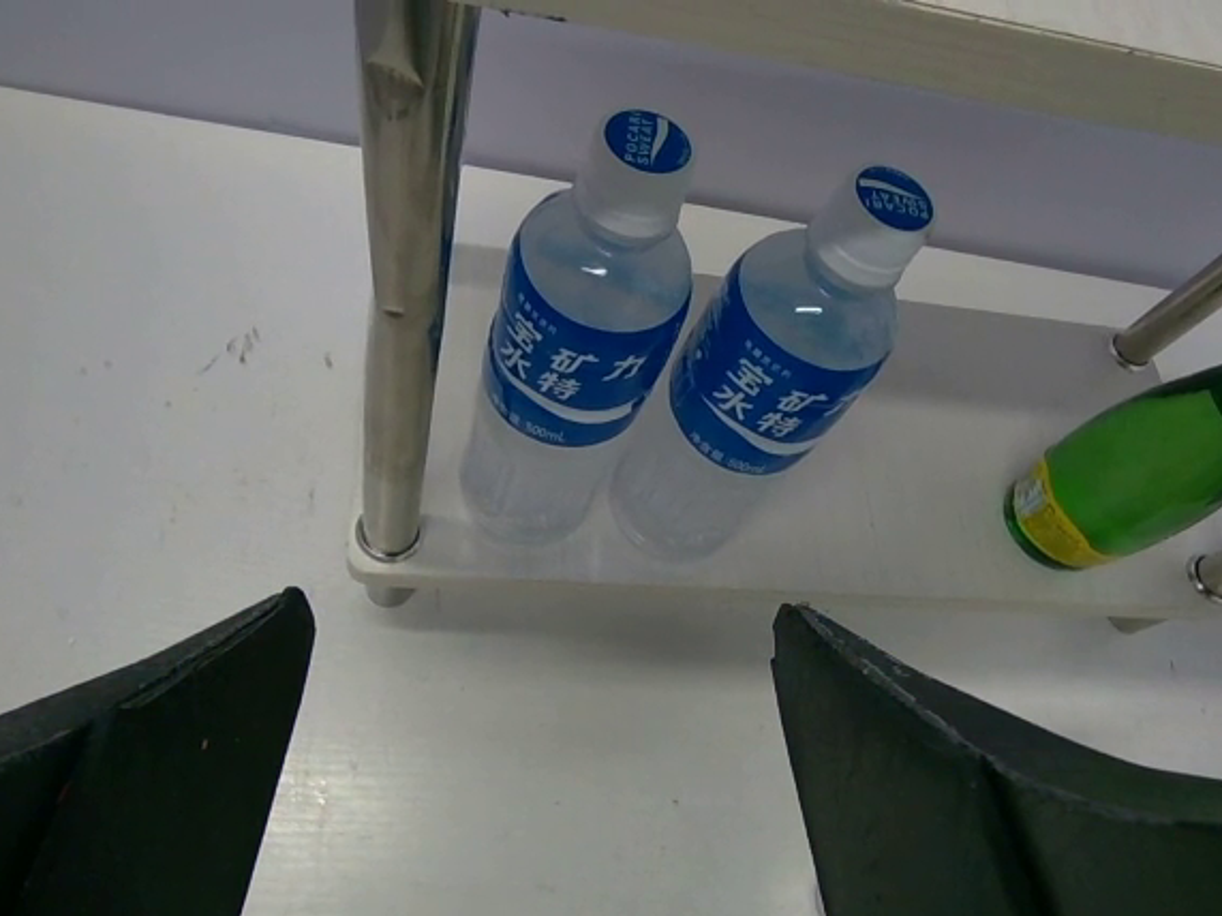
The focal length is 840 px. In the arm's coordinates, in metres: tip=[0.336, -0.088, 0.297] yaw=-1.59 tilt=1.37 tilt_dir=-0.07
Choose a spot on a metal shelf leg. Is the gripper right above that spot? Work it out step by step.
Metal shelf leg: pixel (416, 43)
Going straight down, the gripper lands at: (425, 829)
Offset right in the picture ≈ -0.034 m
Offset up in the picture ≈ 0.099 m
Picture right, in the arm's axes = (cos(yaw), sin(yaw)) = (cos(-1.59), sin(-1.59)) = (-0.019, -1.000)
Picture up, in the arm's axes = (-sin(yaw), cos(yaw)) = (1.000, -0.019)
Move = offset right · picture right + offset up · picture up = -0.034 · (-0.019, -1.000) + 0.099 · (1.000, -0.019) = (0.100, 0.032) m
Goal = tip + move = (0.336, -0.088) + (0.100, 0.032) = (0.436, -0.056) m
Distance to move = √(0.100² + 0.032²) = 0.105 m
Lined up (within 0.02 m)? 0.105 ≥ 0.02, so no
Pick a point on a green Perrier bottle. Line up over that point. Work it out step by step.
Green Perrier bottle: pixel (1167, 454)
Going straight down, the gripper lands at: (425, 829)
Offset right in the picture ≈ 0.302 m
Offset up in the picture ≈ 0.148 m
Picture right, in the arm's axes = (cos(yaw), sin(yaw)) = (cos(-1.59), sin(-1.59)) = (-0.019, -1.000)
Picture up, in the arm's axes = (-sin(yaw), cos(yaw)) = (1.000, -0.019)
Move = offset right · picture right + offset up · picture up = 0.302 · (-0.019, -1.000) + 0.148 · (1.000, -0.019) = (0.142, -0.305) m
Goal = tip + move = (0.336, -0.088) + (0.142, -0.305) = (0.478, -0.393) m
Distance to move = √(0.142² + (-0.305)²) = 0.336 m
Lined up to begin with (within 0.02 m)? 0.336 ≥ 0.02, so no
